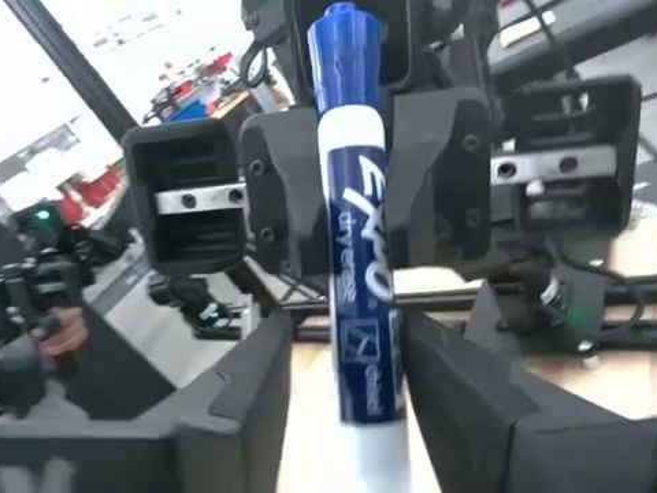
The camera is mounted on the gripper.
Operator: how far away is the spot at pixel <118, 337> from the spot at pixel <424, 170>
a. 86.7 inches
b. 28.7 inches
c. 49.9 inches
Robot: a
Operator: I want to know how far the spot at pixel <424, 170> is from the camera.
a. 4.5 inches
b. 9.2 inches
c. 2.2 inches
d. 1.1 inches
Robot: a
Operator: What's the distance to the spot at pixel <118, 337> from the camera position?
a. 79.5 inches
b. 149.1 inches
Robot: a
Operator: More than 3 inches between the camera and the spot at pixel <174, 215>?
a. No
b. Yes
Robot: b
Operator: What depth does the camera see the spot at pixel <482, 423> at?
a. 10.2 inches
b. 2.7 inches
c. 20.0 inches
d. 5.2 inches
Robot: b
Operator: Check whether the distance from the camera to the spot at pixel <100, 141> is below 200 inches.
a. No
b. Yes
Robot: b
Operator: How far apart are the spot at pixel <100, 141> and the spot at pixel <552, 54> in real space, point to point?
a. 128.5 inches
b. 43.9 inches
c. 75.1 inches
d. 25.7 inches
Robot: a
Operator: Does the spot at pixel <259, 170> lie beyond 14 inches of the camera?
a. Yes
b. No
Robot: b
